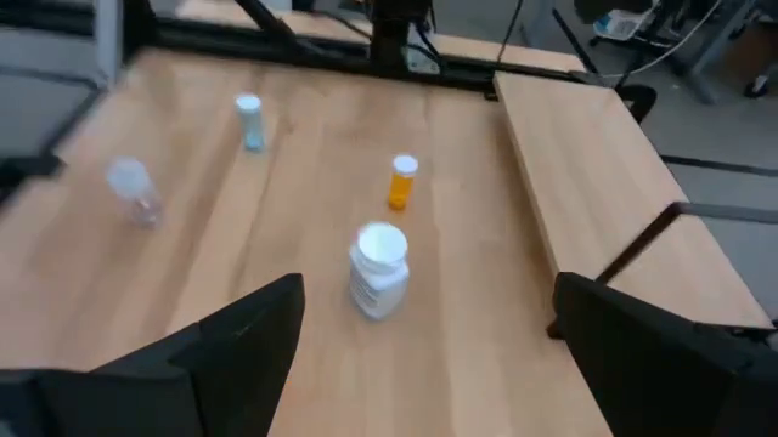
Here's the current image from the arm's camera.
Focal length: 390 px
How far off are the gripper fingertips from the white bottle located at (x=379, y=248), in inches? 7.6
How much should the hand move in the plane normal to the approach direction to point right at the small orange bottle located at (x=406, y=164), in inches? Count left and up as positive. (-0.2, -1.2)
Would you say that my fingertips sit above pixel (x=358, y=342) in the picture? Yep.
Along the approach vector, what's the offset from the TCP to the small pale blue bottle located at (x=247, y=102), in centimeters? 35.0
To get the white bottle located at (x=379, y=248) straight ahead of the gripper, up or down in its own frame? down
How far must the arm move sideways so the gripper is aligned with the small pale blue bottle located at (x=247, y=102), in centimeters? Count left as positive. 16.8
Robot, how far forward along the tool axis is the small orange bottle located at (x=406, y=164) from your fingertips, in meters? 0.298
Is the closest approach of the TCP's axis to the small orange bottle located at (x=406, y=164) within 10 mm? Nope.
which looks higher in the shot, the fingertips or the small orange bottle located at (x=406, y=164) The small orange bottle located at (x=406, y=164).
